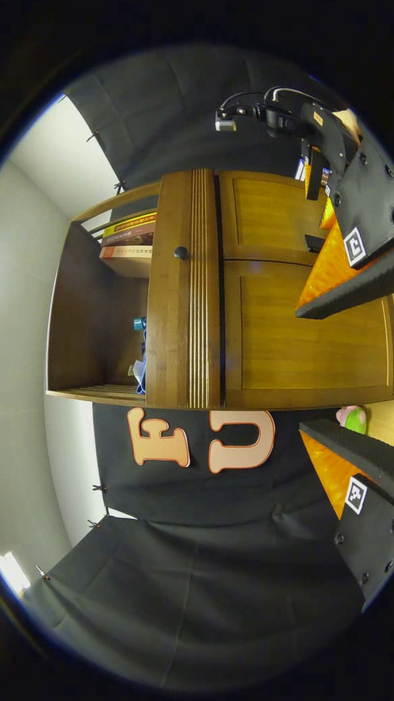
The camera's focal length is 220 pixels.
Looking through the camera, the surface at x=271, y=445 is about 87.3 cm away.
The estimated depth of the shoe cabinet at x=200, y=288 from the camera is 40.3 cm.
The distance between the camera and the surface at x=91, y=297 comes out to 79.3 cm.
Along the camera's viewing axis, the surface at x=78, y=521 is 113.7 cm out.
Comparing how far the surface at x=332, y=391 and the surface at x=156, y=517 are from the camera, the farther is the surface at x=156, y=517.
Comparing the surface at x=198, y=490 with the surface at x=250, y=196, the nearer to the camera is the surface at x=250, y=196.
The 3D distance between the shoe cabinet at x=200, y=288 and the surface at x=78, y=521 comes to 207.4 cm.
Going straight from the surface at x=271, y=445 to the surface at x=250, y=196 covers 96.8 cm.
